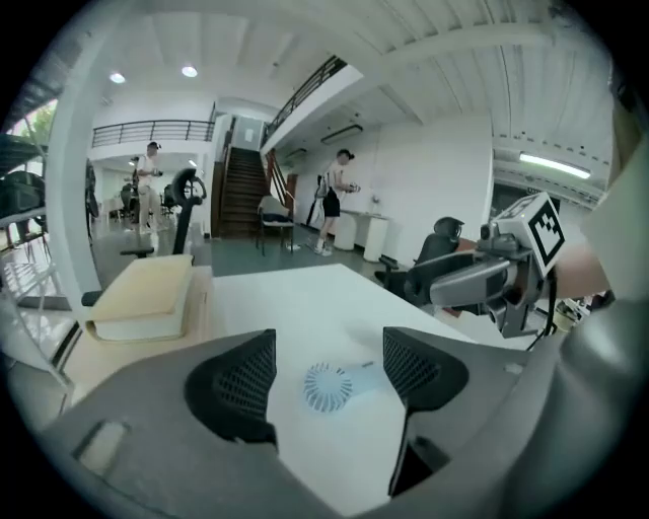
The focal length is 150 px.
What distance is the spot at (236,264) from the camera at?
about 1.68 meters
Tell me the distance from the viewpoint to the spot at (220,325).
about 0.25 meters
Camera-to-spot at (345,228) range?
about 2.83 meters
